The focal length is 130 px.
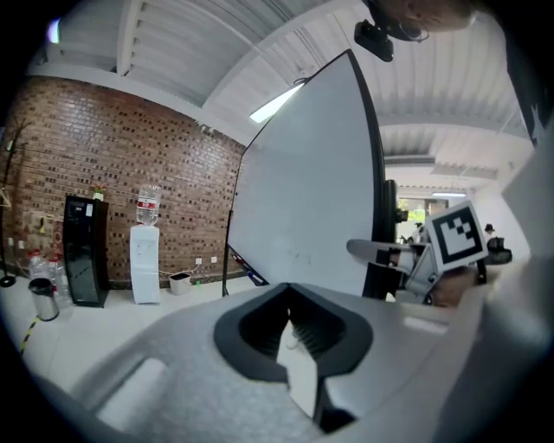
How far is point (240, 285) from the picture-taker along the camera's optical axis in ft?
5.72

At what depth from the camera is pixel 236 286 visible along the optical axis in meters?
1.67

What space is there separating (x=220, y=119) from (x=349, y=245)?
2.17m

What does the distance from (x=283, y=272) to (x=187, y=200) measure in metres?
1.57

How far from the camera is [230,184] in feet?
5.83

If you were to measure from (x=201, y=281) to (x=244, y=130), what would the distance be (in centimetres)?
234.0

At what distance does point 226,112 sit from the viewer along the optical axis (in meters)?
1.52

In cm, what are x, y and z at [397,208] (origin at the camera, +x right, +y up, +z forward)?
(17.3, 1.7, 15.4)

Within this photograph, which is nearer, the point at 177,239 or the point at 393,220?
the point at 393,220

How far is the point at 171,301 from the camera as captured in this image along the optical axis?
95.8 centimetres

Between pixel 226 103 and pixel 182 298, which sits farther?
pixel 226 103

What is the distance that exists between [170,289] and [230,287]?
2.520ft

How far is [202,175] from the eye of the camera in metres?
1.45

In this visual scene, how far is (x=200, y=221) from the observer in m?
1.49

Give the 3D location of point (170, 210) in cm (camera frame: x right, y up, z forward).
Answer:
(-121.0, 9.7, 120.8)

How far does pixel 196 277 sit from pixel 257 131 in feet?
7.98

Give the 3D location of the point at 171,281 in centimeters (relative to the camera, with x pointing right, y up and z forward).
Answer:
(-115.1, -66.4, 108.3)

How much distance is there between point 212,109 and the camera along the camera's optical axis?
136.6 centimetres

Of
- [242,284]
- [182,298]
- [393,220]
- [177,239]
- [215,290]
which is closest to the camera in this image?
[393,220]

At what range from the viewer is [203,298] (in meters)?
1.21

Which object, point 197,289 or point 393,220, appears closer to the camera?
point 393,220

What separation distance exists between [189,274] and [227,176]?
141.2 cm

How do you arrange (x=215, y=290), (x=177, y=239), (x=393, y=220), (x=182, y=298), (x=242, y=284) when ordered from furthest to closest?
(x=242, y=284) > (x=215, y=290) > (x=177, y=239) > (x=182, y=298) > (x=393, y=220)
